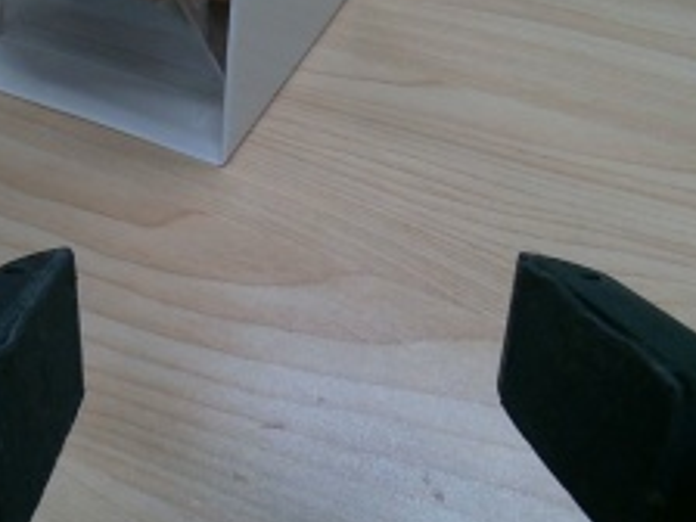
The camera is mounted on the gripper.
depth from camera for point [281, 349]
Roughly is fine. 184 millimeters
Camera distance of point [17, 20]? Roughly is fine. 260 millimeters
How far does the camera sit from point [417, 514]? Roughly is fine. 161 millimeters
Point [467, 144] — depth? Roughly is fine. 241 millimeters
